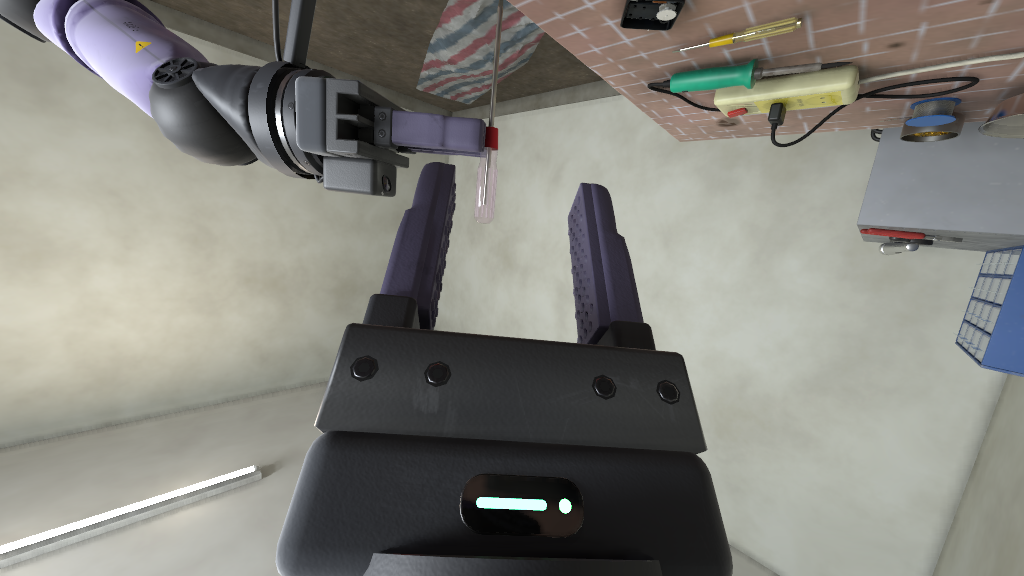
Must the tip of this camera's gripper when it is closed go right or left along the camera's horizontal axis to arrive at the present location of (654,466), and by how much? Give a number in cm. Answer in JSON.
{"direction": "right", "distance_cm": 2.3}

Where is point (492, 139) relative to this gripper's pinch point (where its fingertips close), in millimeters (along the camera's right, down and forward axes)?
(-13, -57, 95)

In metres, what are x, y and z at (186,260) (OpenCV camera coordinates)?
(-2.149, -0.182, 2.405)

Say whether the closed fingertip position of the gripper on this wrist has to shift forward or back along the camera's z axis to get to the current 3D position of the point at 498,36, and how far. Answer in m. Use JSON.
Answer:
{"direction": "forward", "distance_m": 0.087}

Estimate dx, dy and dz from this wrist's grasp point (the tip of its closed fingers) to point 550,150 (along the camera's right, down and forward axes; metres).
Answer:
(0.287, -0.996, 2.601)

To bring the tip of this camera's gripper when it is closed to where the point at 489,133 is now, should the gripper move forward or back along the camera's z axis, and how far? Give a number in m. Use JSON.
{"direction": "forward", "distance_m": 0.094}

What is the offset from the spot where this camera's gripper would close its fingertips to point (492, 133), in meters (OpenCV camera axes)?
(-0.013, -0.060, 0.094)

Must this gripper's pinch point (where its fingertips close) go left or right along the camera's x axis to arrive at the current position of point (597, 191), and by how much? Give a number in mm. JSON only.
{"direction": "right", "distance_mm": 27}

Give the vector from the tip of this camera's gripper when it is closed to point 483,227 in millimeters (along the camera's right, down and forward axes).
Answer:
(-259, -515, 3171)

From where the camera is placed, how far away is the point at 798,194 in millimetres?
1708

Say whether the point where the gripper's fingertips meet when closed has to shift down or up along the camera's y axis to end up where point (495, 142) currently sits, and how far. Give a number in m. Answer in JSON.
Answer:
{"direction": "up", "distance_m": 0.056}

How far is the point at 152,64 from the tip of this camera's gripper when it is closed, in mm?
270

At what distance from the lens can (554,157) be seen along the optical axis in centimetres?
270.3

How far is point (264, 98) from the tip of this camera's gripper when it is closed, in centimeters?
17.8

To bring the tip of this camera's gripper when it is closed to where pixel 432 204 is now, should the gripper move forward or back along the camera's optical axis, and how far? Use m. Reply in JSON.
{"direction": "back", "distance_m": 0.022}

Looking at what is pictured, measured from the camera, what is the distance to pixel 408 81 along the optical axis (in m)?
2.847

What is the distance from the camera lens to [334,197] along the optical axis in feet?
9.711
